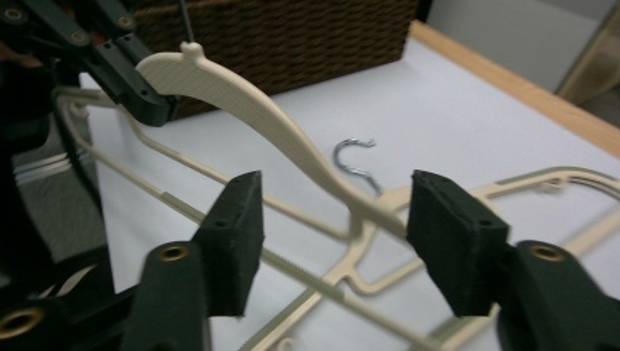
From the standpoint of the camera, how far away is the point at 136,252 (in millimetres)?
263

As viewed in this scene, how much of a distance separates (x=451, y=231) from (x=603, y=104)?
1905mm

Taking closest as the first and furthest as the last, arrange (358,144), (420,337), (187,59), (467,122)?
(187,59)
(420,337)
(358,144)
(467,122)

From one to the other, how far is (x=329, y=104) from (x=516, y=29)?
1.295 m

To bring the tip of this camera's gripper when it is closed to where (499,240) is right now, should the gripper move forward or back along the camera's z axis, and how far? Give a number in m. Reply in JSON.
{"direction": "back", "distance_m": 0.041}

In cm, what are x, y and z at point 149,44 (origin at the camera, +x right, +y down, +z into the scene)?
(-15.9, -13.0, 31.4)

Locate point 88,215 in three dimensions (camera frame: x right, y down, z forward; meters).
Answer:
(-0.737, 0.136, 1.052)

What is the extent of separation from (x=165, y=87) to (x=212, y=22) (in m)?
0.209

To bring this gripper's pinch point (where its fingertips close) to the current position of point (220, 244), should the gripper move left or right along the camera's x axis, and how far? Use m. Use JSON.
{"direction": "left", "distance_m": 0.029}

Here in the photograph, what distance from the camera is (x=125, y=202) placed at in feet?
0.975

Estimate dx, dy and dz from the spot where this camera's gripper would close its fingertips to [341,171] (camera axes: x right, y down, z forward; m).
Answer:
(0.024, -0.010, 0.215)

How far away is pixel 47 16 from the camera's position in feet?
0.463

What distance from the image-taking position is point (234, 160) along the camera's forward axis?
0.337 m

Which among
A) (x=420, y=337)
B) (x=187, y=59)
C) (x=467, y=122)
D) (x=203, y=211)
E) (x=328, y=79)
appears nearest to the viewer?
(x=187, y=59)

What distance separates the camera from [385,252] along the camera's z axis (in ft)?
0.871

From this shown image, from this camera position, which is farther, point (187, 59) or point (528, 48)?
point (528, 48)

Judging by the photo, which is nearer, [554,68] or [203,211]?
[203,211]

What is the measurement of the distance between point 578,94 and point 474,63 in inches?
47.58

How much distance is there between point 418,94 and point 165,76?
13.99 inches

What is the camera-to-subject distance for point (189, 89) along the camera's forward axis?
0.146m

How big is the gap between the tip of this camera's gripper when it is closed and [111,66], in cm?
12.1

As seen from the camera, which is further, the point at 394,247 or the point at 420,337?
the point at 394,247

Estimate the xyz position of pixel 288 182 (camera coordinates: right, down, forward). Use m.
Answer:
(-0.021, 0.007, 0.317)

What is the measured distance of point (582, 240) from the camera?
27.1 cm

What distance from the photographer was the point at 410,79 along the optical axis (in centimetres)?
44.8

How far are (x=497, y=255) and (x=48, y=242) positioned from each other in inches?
49.82

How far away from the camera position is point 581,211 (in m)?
0.295
